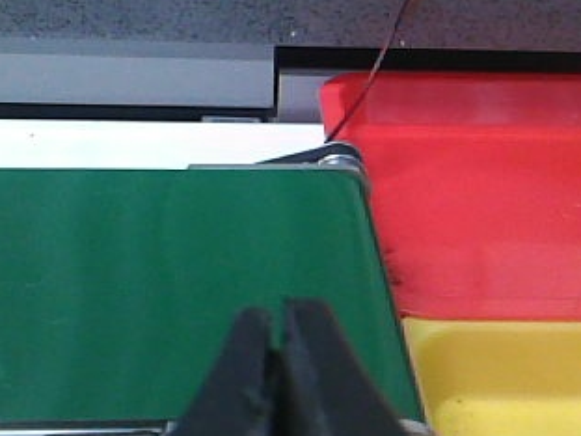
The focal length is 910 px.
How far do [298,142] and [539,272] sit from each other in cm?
18.3

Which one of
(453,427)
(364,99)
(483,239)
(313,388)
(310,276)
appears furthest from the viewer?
(364,99)

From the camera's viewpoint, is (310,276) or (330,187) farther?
(330,187)

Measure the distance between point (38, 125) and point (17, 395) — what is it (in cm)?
33.3

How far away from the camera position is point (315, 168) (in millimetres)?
397

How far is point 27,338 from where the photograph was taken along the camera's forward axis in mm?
298

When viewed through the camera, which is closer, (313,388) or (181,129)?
(313,388)

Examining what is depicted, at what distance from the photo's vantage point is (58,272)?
1.074 feet

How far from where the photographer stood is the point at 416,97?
587mm

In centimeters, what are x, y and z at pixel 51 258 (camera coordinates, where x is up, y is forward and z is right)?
(-1.4, 33.5, -8.7)

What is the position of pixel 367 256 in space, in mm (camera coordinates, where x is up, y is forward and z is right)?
(-14, 345, 29)

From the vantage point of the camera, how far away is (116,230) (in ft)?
1.153

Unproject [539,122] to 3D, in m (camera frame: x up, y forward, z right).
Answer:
(0.062, 0.594, 0.161)

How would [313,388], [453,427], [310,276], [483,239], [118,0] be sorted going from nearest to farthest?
[313,388] < [310,276] < [453,427] < [483,239] < [118,0]

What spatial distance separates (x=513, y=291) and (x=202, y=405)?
0.372 meters

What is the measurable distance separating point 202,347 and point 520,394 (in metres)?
0.149

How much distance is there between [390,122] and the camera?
590 mm

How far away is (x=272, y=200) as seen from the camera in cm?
37.4

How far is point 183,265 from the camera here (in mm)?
335

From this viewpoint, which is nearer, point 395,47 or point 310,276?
point 310,276

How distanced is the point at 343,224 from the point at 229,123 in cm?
24.9

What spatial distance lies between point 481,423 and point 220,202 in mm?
134

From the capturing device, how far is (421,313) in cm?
37.8
